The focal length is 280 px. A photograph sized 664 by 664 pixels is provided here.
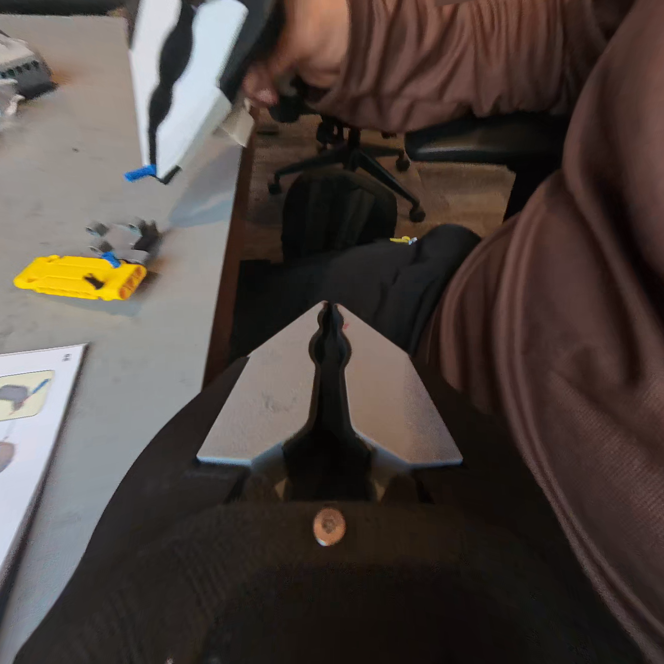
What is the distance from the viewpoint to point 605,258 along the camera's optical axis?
138mm

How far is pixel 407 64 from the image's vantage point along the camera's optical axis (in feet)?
0.764

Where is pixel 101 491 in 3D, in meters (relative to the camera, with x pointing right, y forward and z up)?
(-0.097, 0.116, -0.067)

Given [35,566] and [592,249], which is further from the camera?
[592,249]

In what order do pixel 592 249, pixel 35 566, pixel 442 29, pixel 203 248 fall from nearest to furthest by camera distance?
pixel 35 566, pixel 592 249, pixel 203 248, pixel 442 29

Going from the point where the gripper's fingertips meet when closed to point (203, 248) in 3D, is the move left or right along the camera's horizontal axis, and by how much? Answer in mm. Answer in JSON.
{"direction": "left", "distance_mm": 87}

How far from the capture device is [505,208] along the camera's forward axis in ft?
4.253

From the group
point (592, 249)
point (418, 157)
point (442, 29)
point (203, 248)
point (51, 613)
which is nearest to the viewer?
point (51, 613)

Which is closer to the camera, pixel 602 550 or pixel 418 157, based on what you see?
pixel 602 550

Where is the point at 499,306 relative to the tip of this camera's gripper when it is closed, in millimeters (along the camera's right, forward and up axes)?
(98, 10, 0)

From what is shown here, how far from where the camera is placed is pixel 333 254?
1.113 feet

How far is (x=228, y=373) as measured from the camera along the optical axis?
8.9 cm

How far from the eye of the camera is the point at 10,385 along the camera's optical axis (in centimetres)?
13.7

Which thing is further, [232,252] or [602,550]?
[232,252]

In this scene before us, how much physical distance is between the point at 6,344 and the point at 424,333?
272mm

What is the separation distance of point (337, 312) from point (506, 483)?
0.082m

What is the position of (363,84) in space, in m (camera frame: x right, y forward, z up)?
(0.027, 0.237, 0.211)

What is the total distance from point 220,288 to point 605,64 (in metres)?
0.254

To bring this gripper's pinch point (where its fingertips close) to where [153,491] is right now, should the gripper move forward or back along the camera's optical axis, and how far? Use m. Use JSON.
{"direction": "back", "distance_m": 0.094}

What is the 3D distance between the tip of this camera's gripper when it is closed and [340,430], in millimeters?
158

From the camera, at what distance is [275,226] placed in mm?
1188

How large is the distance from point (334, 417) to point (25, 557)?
0.665ft

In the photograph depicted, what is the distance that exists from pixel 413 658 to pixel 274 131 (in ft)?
6.487

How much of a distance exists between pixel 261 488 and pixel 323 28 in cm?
27.5

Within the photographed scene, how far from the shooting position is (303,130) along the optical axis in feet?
5.232

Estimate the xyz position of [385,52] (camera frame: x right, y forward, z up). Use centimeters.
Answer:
(4.3, 22.7, 22.7)

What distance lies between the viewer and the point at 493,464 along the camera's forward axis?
64 mm
